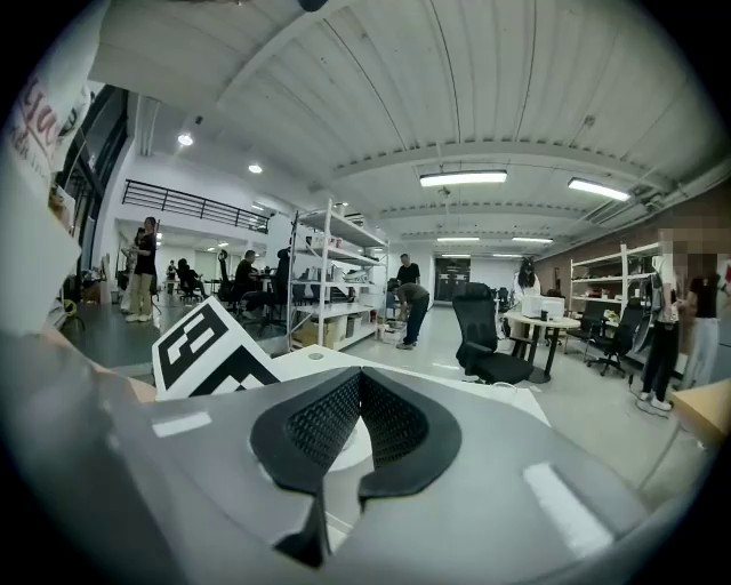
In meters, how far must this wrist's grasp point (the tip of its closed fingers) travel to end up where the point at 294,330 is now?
1.61

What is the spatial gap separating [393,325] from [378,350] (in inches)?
19.17

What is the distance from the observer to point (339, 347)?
162.5 centimetres

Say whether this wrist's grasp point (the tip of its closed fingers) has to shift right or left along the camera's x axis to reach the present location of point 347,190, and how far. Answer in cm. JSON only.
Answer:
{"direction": "left", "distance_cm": 26.4}

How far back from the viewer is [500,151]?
104.4 cm

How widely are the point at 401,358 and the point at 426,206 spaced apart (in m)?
2.46

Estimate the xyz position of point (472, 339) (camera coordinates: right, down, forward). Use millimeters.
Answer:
(705, 356, 1021)

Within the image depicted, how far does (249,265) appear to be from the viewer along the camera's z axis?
199.8 cm

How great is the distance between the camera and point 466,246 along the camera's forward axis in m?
3.62

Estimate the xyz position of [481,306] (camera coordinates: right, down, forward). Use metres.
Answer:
(0.828, 0.144, 1.109)

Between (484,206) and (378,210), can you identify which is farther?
(378,210)

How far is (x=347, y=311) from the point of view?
5.836 ft

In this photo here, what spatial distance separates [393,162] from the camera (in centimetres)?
150.8

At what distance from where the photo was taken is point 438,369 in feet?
4.94

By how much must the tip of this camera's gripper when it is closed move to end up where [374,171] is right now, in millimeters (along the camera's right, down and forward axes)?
(81, -1313, 1569)

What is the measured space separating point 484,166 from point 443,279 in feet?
9.70

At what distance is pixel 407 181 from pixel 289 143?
1.49m

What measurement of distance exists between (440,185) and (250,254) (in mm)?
2746

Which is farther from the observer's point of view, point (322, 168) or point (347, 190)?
point (347, 190)

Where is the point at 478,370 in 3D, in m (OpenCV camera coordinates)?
(0.635, 0.482, 0.828)

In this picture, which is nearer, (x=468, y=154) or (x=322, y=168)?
(x=468, y=154)

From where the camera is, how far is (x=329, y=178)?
1.85 meters

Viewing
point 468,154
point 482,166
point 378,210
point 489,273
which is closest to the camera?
point 468,154

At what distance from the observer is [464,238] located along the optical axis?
3.35 m

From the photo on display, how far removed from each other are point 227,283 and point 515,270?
557.5 centimetres

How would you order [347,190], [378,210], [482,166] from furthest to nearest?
1. [378,210]
2. [347,190]
3. [482,166]

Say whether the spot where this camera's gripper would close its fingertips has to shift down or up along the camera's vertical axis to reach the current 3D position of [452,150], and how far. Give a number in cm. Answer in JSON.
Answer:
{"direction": "up", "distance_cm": 132.3}
